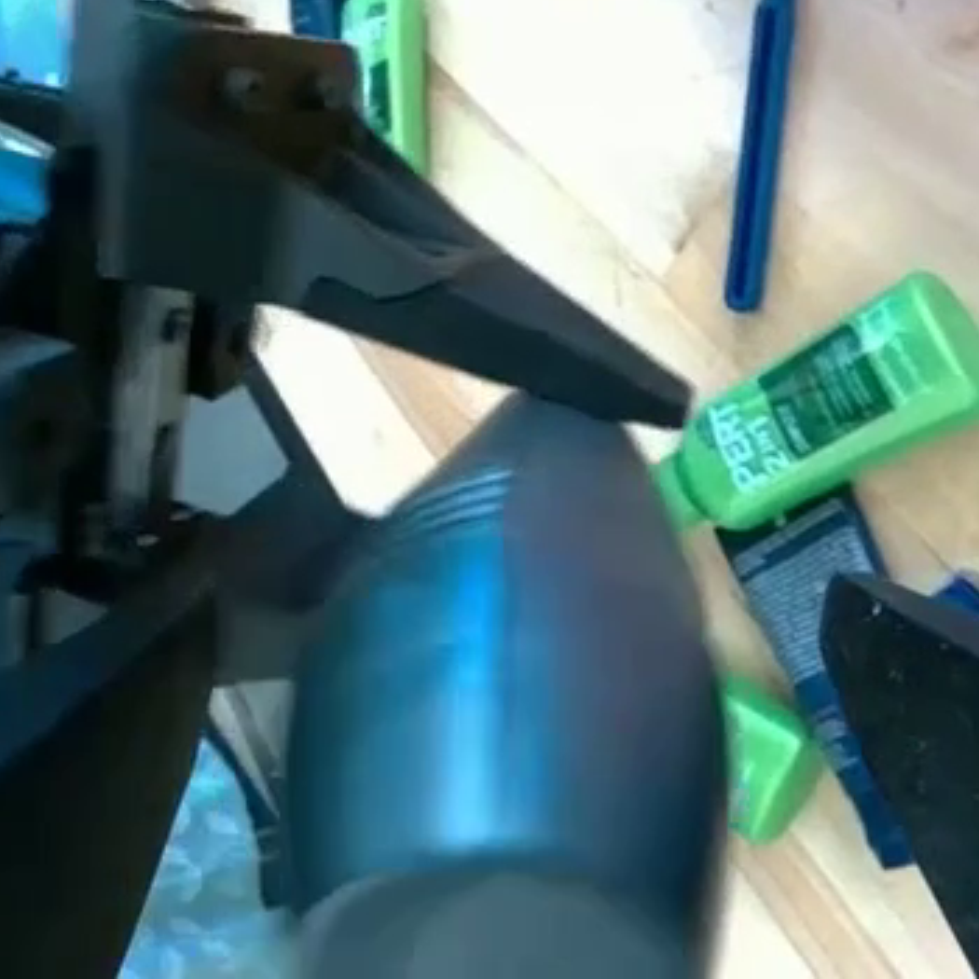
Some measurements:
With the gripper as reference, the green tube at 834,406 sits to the right.
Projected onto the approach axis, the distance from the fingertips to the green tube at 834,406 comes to 0.12 meters.
